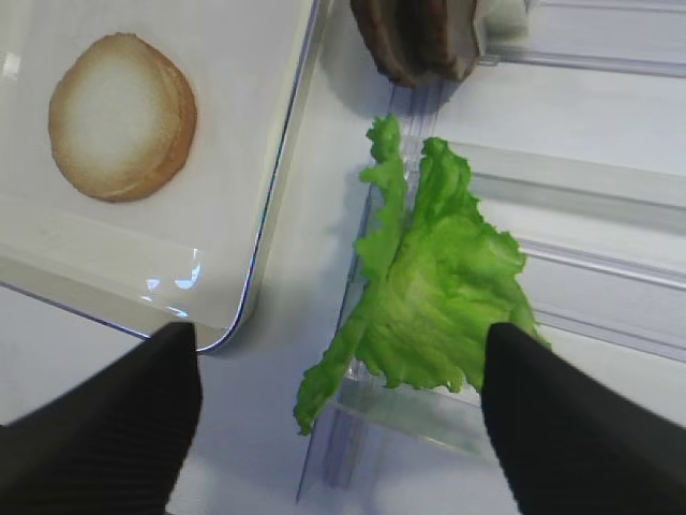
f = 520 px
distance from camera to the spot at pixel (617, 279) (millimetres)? approximately 219 millimetres
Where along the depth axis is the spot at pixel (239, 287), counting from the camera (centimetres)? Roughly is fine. approximately 28 centimetres
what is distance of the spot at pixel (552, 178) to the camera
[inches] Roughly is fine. approximately 9 inches
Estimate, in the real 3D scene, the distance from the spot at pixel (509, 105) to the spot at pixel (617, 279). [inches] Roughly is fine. approximately 4 inches
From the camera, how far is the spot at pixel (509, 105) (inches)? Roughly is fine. approximately 9 inches
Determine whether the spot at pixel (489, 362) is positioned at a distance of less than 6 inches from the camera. yes
